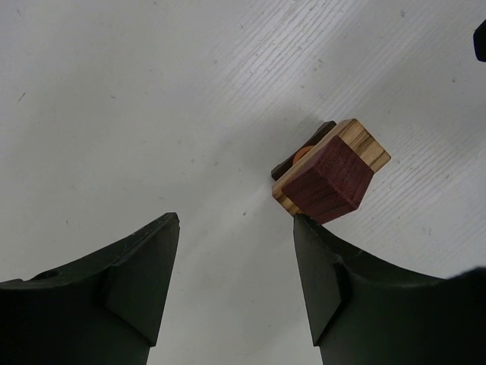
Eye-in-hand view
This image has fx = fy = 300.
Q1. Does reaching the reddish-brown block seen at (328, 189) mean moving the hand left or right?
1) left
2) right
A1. 2

